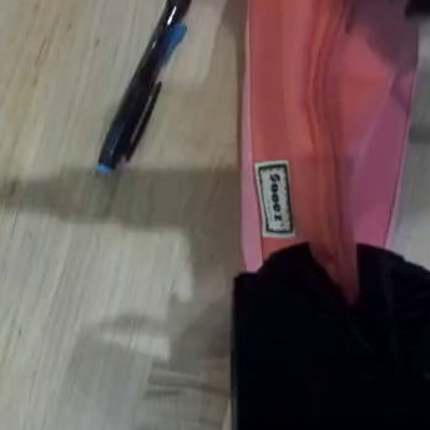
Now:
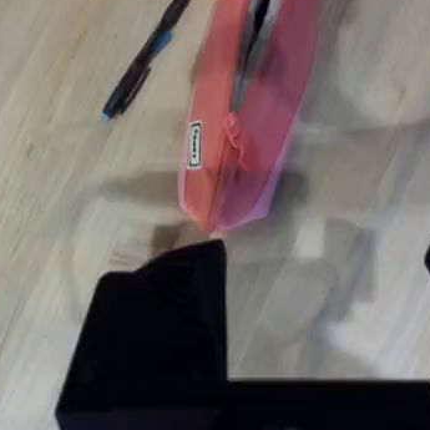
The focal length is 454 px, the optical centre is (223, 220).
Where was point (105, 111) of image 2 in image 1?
[102, 160]
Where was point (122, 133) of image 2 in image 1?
[134, 190]
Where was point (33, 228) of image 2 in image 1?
[14, 367]
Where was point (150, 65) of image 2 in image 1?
[159, 78]
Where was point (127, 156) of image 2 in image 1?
[147, 224]
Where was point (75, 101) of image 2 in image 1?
[50, 152]
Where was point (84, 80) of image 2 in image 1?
[58, 116]
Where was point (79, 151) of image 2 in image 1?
[69, 229]
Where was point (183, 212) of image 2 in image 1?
hidden
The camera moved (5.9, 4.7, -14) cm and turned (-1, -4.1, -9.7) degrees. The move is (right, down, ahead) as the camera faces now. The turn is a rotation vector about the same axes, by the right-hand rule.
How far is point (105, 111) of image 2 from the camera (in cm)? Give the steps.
Match in image 1: (102, 160)
Lens distortion: small
Corrected for the turn = (102, 160) rotated by (1, 4.1, 9.7) degrees = (148, 136)
Shift in x = 148 - 105 = 43 px
Pixels from centre = 148 - 223 = -75 px
Depth = (focal length * move right - pixels from centre * move ahead) / shift = (454 * 5.9 - (-75) * (-14)) / 43 = (2678.6 - 1050) / 43 = 1628.6 / 43 = 37.9 cm
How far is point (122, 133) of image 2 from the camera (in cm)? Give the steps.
Match in image 1: (134, 190)
Lens distortion: small
Corrected for the turn = (134, 190) rotated by (1, 4.1, 9.7) degrees = (174, 171)
Shift in x = 174 - 122 = 52 px
Pixels from centre = 174 - 223 = -49 px
Depth = (focal length * move right - pixels from centre * move ahead) / shift = (454 * 5.9 - (-49) * (-14)) / 52 = (2678.6 - 686) / 52 = 1992.6 / 52 = 38.3 cm
